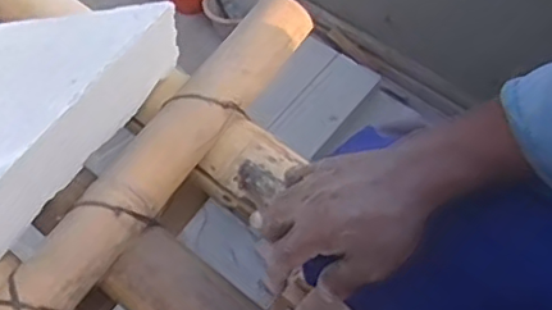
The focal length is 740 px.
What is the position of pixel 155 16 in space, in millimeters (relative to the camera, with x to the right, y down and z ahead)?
(-110, -127, 665)

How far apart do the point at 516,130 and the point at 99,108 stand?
371 mm

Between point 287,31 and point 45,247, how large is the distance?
0.327 meters

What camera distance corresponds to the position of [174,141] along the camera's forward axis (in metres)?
0.687

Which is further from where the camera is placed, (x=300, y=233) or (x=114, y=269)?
(x=114, y=269)

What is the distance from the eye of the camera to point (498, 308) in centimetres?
54.6

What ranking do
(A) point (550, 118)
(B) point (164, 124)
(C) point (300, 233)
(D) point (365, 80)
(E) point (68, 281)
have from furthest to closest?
(D) point (365, 80) > (B) point (164, 124) > (E) point (68, 281) > (C) point (300, 233) > (A) point (550, 118)

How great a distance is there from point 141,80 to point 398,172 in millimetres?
299

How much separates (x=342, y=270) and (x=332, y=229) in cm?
3.6

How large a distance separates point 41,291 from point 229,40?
30.8 cm

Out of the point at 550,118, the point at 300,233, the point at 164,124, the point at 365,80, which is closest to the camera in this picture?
the point at 550,118

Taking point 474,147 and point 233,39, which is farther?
point 233,39

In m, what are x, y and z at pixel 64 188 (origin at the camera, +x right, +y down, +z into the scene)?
(-0.195, 0.032, 0.670)

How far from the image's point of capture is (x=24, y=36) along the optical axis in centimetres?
63.9

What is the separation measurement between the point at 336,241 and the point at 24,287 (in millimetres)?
273

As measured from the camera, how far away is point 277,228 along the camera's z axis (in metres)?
0.532

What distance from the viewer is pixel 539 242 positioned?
1.671ft

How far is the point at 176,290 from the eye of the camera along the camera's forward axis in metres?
0.633

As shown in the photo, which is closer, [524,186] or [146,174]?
[524,186]

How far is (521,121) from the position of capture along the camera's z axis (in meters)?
0.460

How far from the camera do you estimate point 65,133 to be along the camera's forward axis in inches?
25.29

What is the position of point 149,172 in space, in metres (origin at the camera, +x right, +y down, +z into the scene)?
(-0.115, 0.016, 0.665)

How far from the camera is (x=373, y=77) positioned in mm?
2843
